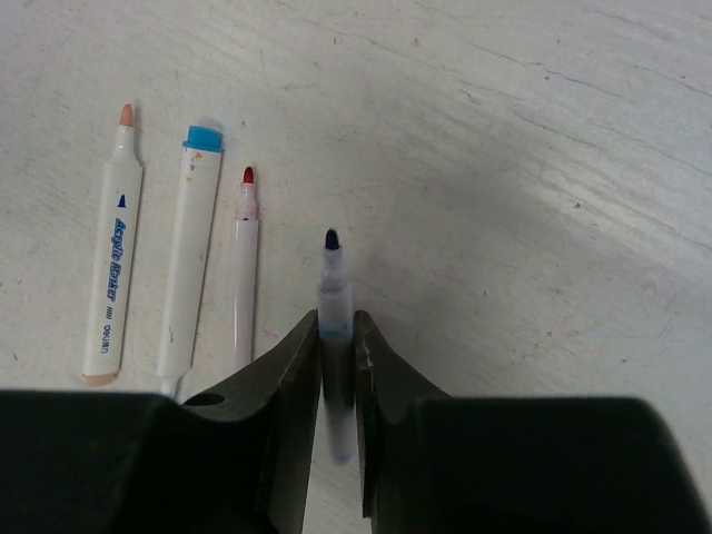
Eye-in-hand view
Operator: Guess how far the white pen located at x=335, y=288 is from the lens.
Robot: 5.4 inches
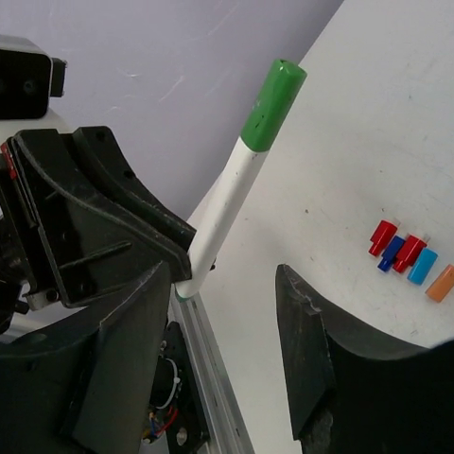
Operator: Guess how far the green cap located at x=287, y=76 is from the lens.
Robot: 4.6 inches
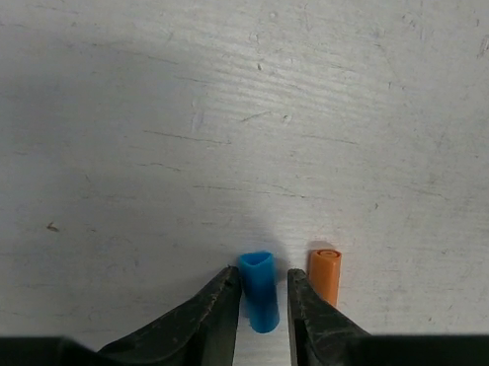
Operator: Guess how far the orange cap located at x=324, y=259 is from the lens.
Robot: 5.9 inches
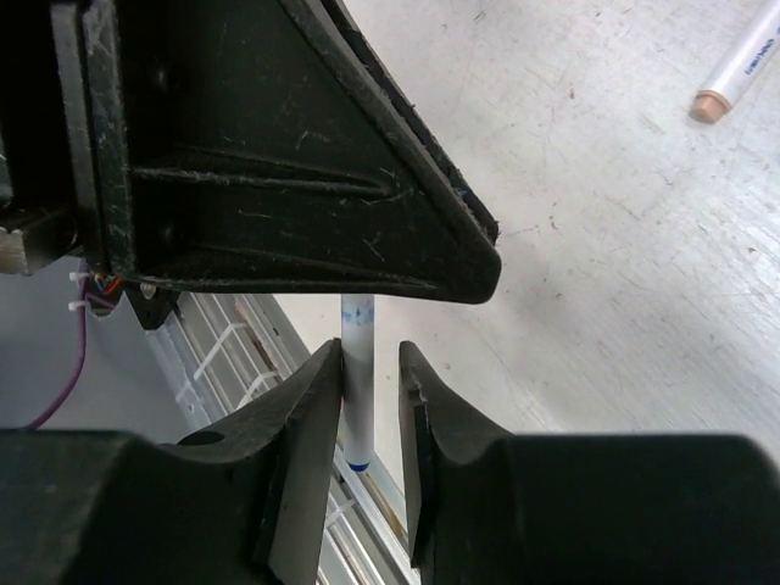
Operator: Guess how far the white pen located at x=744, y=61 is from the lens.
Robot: 6.6 inches
